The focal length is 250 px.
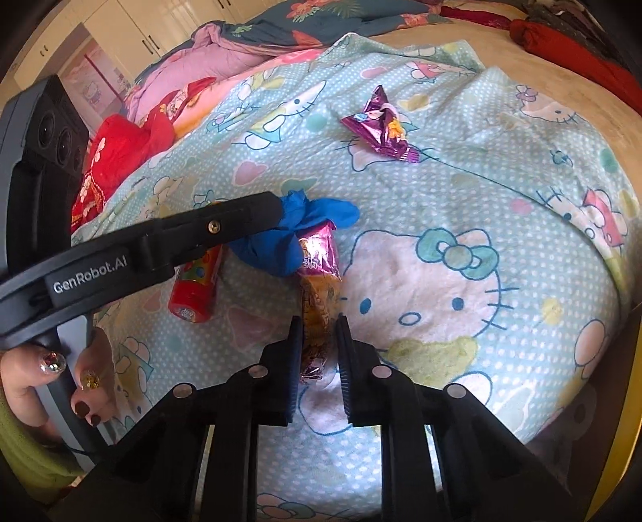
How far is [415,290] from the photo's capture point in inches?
4.56

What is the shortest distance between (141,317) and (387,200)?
242 mm

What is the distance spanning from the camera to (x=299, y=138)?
235 millimetres

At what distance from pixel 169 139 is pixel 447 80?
509 mm

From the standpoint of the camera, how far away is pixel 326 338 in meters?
0.113

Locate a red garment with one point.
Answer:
(120, 152)

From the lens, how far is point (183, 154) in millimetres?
326

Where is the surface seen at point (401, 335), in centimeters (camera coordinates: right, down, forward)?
(3.9, 3.3, 10.8)

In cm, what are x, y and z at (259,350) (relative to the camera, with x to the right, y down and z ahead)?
(-3.4, 4.9, 13.1)

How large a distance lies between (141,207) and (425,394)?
1.421 ft

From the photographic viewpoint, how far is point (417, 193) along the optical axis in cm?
15.0

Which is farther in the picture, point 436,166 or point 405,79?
point 405,79

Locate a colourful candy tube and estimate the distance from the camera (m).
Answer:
(197, 285), 0.143 m

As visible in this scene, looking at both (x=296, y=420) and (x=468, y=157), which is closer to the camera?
(x=296, y=420)

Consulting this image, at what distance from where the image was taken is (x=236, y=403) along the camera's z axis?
2.39 inches

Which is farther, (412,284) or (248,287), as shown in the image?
(248,287)

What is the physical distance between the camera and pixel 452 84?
190mm

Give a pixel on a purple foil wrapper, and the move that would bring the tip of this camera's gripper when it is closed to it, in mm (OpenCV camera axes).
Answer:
[381, 124], offset (48, -147, 40)

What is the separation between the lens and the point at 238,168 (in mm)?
226

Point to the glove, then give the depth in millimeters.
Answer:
[289, 237], 126 millimeters

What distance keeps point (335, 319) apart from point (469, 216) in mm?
100
